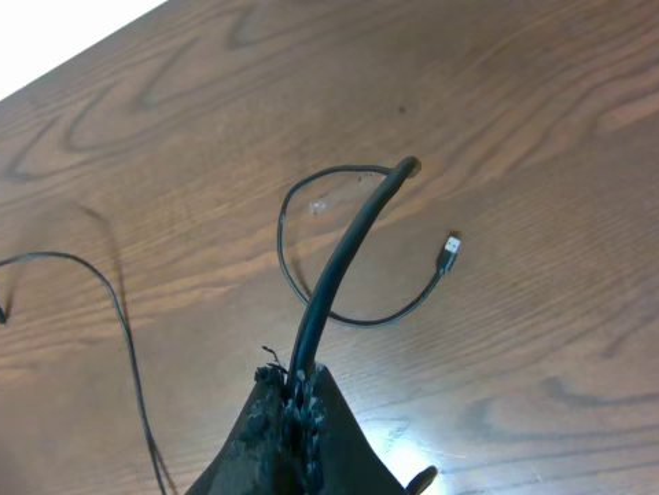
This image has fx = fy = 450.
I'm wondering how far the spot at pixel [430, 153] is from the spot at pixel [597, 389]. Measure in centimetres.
They're about 25.2 centimetres apart.

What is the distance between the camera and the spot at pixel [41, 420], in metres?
Close to 0.493 metres.

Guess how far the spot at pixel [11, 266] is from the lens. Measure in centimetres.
About 51.9 centimetres.

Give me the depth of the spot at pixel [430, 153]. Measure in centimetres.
About 44.3 centimetres.

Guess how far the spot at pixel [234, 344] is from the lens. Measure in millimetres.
Roughly 460 millimetres.

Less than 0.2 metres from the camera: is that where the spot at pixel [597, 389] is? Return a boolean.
false

